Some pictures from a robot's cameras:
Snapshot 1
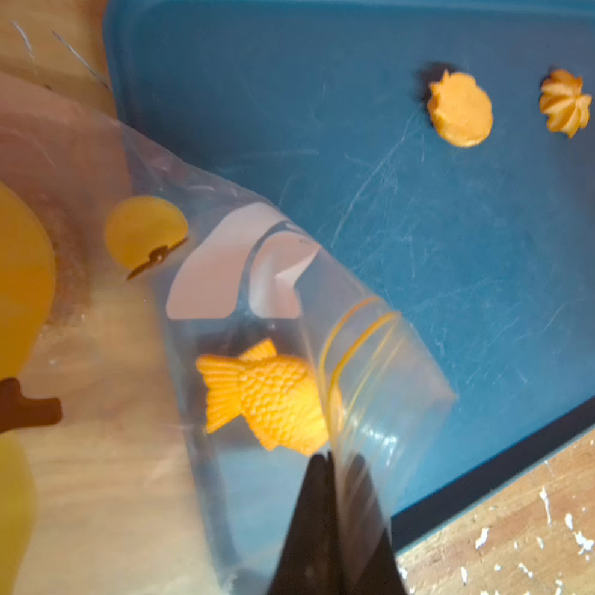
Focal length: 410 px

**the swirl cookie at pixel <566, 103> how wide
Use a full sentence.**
Side to side, the width of the swirl cookie at pixel <566, 103> is about 1.4 inches.

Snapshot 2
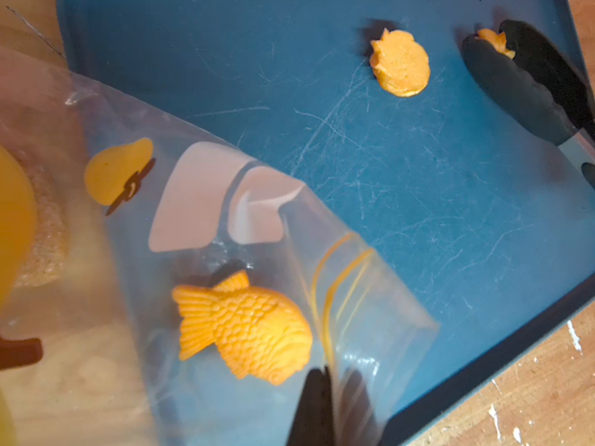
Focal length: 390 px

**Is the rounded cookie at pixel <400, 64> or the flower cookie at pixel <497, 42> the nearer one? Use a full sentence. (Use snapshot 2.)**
Weighing the rounded cookie at pixel <400, 64> against the flower cookie at pixel <497, 42> for camera distance, the nearer is the rounded cookie.

